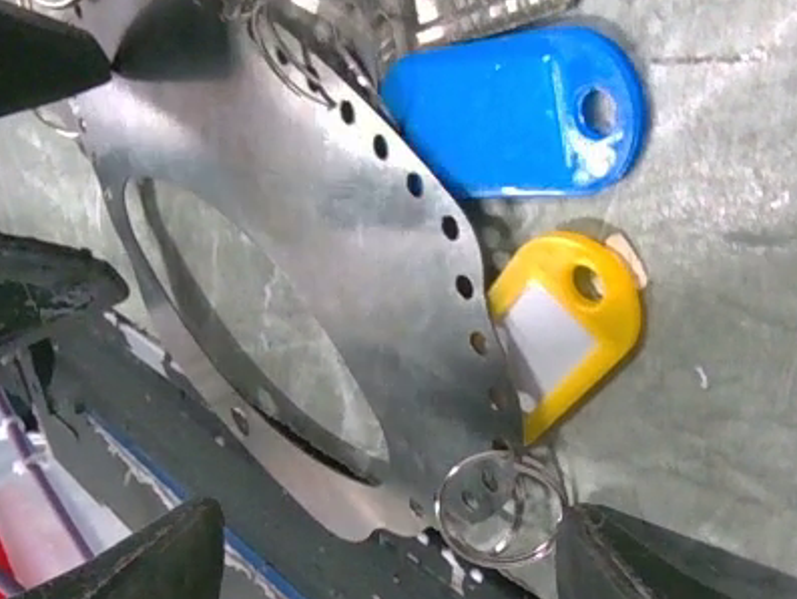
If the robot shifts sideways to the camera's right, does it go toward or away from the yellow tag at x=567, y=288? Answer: toward
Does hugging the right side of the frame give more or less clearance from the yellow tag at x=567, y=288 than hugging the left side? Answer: less
